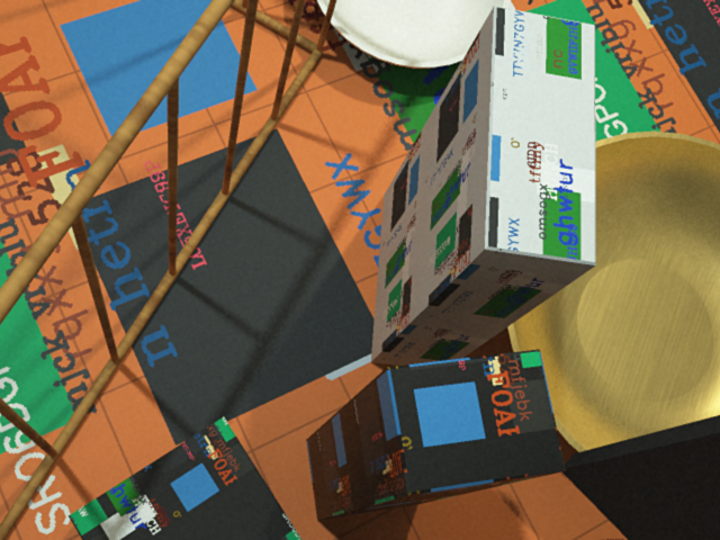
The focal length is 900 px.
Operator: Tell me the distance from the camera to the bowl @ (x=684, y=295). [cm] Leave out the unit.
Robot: 48.6
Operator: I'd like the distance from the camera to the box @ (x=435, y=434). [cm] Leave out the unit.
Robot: 26.3
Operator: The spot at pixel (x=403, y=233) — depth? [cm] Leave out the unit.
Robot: 41.0
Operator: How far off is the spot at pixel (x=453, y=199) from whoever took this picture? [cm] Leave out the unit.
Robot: 32.9
